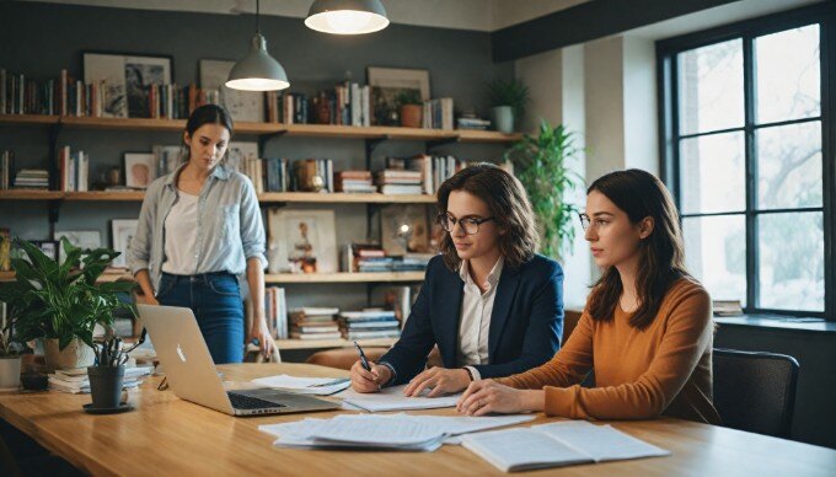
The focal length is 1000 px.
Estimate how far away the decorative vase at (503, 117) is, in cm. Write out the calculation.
Edge pixels: (504, 105), (504, 133)
True span ≈ 17.4 cm
Apparent span = 133 − 105 = 28 px
Depth = focal length × true span / apparent span = 1000 × 17.4 / 28 = 621.4 cm
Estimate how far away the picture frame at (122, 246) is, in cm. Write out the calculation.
Edge pixels: (124, 218), (124, 268)
True span ≈ 26.9 cm
Apparent span = 268 − 218 = 50 px
Depth = focal length × true span / apparent span = 1000 × 26.9 / 50 = 538.0 cm
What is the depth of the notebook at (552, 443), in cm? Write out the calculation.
Edge pixels: (461, 439), (669, 453)
True span ≈ 35.5 cm
Apparent span = √((669 − 461)² + (453 − 439)²) = 208 px
Depth = focal length × true span / apparent span = 1000 × 35.5 / 208 = 170.7 cm
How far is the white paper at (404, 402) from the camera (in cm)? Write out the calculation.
Edge pixels: (341, 401), (460, 395)
True span ≈ 27.5 cm
Apparent span = √((460 − 341)² + (401 − 395)²) = 119 px
Depth = focal length × true span / apparent span = 1000 × 27.5 / 119 = 231.1 cm
